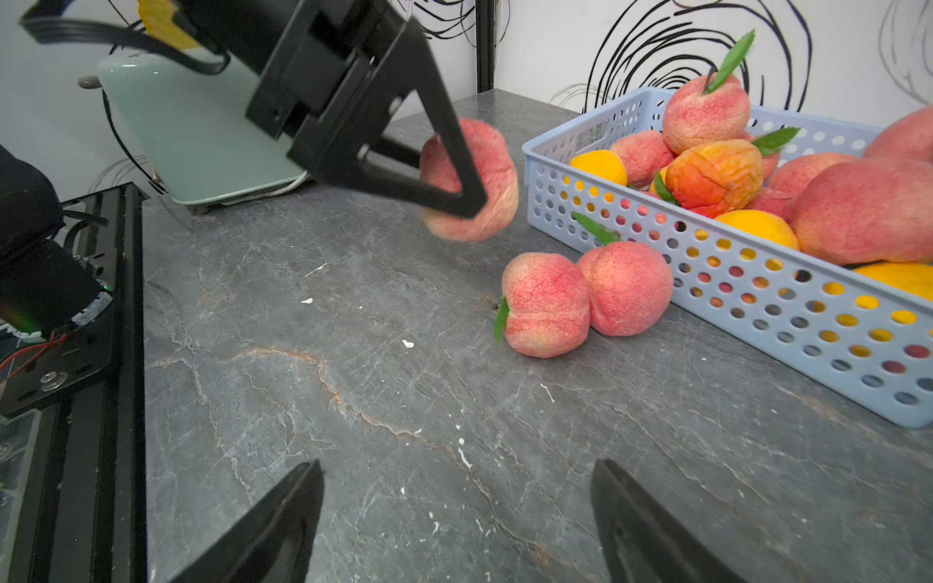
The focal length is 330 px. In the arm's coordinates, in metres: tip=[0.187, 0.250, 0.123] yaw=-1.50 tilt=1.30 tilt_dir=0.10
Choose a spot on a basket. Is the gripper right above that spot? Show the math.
Basket: pixel (757, 313)
Where the gripper would land: (477, 565)
Gap right in the image ≈ 0.208 m
Gap up in the image ≈ 0.128 m
Image right, in the arm's axes = (cos(yaw), sin(yaw)) = (cos(-1.50), sin(-1.50)) = (0.071, -0.997)
Image up, in the arm's axes = (-sin(yaw), cos(yaw)) = (0.997, 0.071)
Move = gap right × image right + gap up × image up = 0.208 × (0.071, -0.997) + 0.128 × (0.997, 0.071) = (0.142, -0.198) m
Goal = tip + move = (0.187, 0.250) + (0.142, -0.198) = (0.329, 0.052) m
Length of the move = √(0.142² + (-0.198)²) = 0.244 m
Lined up (within 0.02 m)? 0.244 ≥ 0.02, so no
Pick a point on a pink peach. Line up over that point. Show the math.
Pink peach: pixel (498, 172)
Where the gripper would land: (477, 565)
Gap right in the image ≈ 0.023 m
Gap up in the image ≈ 0.128 m
Image right, in the arm's axes = (cos(yaw), sin(yaw)) = (cos(-1.50), sin(-1.50)) = (0.071, -0.997)
Image up, in the arm's axes = (-sin(yaw), cos(yaw)) = (0.997, 0.071)
Move = gap right × image right + gap up × image up = 0.023 × (0.071, -0.997) + 0.128 × (0.997, 0.071) = (0.129, -0.014) m
Goal = tip + move = (0.187, 0.250) + (0.129, -0.014) = (0.316, 0.236) m
Length of the move = √(0.129² + (-0.014)²) = 0.130 m
Already lined up (within 0.02 m)? 0.130 ≥ 0.02, so no
